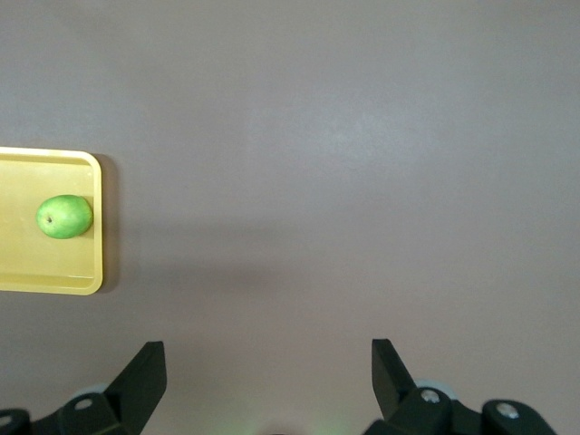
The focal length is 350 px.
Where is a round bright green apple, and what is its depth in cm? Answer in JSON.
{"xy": [65, 215], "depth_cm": 58.8}
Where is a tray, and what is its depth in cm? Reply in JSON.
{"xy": [39, 263], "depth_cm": 66.7}
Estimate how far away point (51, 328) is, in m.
0.687
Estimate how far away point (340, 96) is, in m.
0.618
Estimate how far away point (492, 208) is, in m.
0.638
